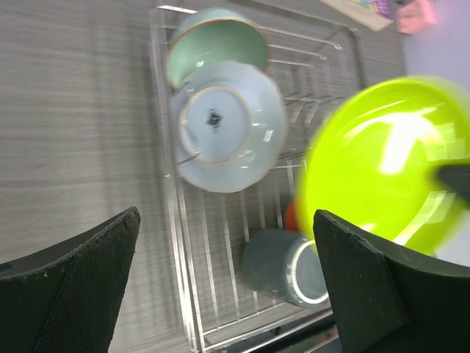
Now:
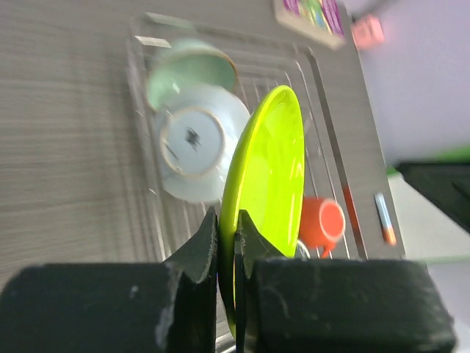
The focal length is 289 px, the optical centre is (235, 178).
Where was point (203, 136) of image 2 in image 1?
[226, 118]
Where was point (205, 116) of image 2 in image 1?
[230, 96]
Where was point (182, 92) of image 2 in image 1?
[206, 68]
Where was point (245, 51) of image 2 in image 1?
[279, 29]
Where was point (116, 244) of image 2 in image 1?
hidden
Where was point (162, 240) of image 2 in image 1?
[176, 229]
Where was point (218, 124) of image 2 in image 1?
[244, 106]
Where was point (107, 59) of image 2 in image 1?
[129, 29]
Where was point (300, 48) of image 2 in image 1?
[340, 29]
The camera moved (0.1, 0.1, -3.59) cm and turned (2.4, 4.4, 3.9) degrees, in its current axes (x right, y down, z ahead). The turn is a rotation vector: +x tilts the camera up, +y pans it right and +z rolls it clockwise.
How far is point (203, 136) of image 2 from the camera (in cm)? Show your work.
Match in image 1: (226, 118)
Lens distortion: small
With the camera's turn undone = (226, 118) rotated by (-2.4, -4.4, -3.9) degrees = (200, 132)
Shift in y = 132 - 136 = -4 px, too small to triangulate
Estimated depth ~ 33.9 cm
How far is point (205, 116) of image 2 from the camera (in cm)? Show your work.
Match in image 1: (230, 96)
Lens distortion: small
With the camera's turn undone = (230, 96) rotated by (-2.4, -4.4, -3.9) degrees = (203, 110)
Shift in y = 110 - 116 = -6 px, too small to triangulate
Estimated depth ~ 33.7 cm
